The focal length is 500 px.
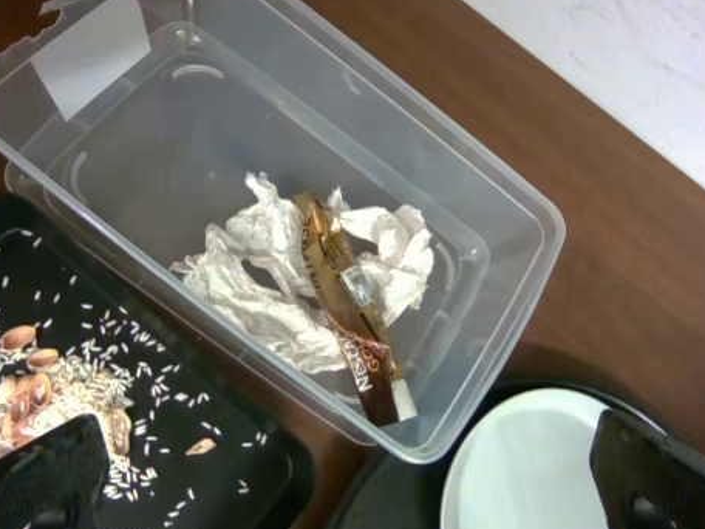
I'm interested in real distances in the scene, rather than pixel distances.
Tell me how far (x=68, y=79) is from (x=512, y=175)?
28.9cm

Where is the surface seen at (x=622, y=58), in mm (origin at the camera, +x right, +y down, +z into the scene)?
(246, -189, 453)

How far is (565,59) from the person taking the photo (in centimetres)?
48.7

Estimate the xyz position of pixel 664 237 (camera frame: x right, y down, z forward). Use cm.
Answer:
(29.8, -2.6, 47.5)

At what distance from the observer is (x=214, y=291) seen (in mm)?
335

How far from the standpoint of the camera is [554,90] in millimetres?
492

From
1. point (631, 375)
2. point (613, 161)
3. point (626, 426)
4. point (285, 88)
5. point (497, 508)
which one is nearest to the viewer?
point (626, 426)

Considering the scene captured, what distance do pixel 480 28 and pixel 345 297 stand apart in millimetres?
323

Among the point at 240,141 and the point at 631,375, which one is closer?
the point at 240,141

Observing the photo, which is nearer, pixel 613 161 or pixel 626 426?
pixel 626 426

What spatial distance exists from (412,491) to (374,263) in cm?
16.1

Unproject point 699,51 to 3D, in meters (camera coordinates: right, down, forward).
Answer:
(0.289, -0.177, 0.412)

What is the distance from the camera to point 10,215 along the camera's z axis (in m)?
0.332

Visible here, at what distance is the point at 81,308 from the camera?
1.081 ft

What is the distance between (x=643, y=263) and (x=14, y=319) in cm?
50.7

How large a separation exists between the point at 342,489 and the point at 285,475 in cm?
4.1

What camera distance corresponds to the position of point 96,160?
35.8cm

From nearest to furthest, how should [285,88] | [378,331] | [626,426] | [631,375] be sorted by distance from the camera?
[626,426]
[378,331]
[285,88]
[631,375]

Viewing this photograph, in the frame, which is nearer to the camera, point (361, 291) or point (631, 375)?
point (361, 291)

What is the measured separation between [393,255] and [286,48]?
167 millimetres

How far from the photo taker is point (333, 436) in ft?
1.146

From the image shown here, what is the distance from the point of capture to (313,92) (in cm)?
38.2

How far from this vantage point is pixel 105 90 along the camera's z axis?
0.354 meters
